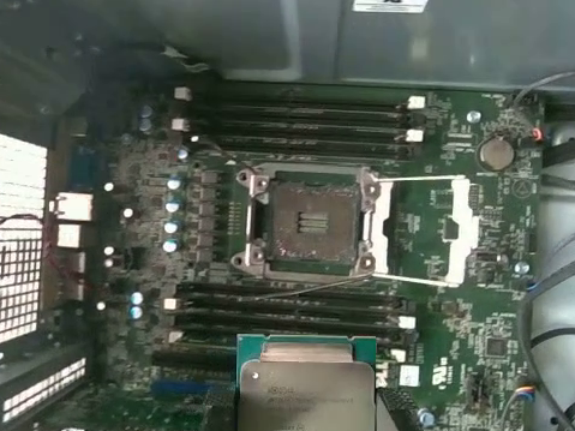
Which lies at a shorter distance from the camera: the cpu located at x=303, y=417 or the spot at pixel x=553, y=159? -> The cpu located at x=303, y=417
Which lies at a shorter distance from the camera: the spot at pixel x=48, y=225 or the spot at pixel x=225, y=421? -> The spot at pixel x=225, y=421
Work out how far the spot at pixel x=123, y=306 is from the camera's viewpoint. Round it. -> 0.32 m
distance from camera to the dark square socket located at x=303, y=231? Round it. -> 0.31 m
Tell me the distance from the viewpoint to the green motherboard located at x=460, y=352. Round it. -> 0.31 m
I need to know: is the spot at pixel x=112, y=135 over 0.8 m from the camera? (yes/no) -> No
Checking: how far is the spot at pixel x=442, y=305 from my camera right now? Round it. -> 0.31 m
